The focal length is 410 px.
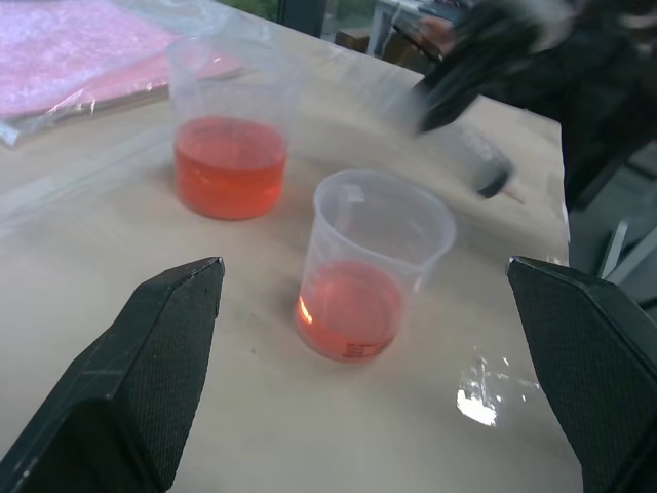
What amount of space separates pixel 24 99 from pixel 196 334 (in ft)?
1.169

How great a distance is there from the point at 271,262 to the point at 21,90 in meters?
0.264

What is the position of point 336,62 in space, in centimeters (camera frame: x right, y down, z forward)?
(1.3, -27.6, 58.8)

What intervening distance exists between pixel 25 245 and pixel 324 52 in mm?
509

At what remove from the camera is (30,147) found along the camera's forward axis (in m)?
0.299

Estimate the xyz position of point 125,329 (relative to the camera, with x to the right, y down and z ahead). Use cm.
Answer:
(-3.3, 1.3, 6.5)

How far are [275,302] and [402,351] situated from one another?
0.262 ft

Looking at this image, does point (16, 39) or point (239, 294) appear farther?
point (16, 39)

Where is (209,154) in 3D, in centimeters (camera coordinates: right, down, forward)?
(-7.9, -6.5, 27.1)

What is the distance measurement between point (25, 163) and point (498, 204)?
398 millimetres

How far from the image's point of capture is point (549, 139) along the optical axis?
0.566 m

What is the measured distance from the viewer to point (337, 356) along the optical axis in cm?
21.9

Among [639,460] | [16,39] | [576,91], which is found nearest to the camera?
[639,460]

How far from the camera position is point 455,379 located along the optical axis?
0.755 feet

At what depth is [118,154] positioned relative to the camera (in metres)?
0.319

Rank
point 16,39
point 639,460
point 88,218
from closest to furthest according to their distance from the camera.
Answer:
point 639,460 < point 88,218 < point 16,39

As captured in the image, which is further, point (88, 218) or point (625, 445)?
point (88, 218)

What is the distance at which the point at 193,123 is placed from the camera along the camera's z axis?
0.868 ft

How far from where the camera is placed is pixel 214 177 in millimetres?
275

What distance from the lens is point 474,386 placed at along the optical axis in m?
0.230

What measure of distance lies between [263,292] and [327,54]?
48.2 cm

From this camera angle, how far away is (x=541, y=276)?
0.275 ft

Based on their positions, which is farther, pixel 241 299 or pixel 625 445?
pixel 241 299
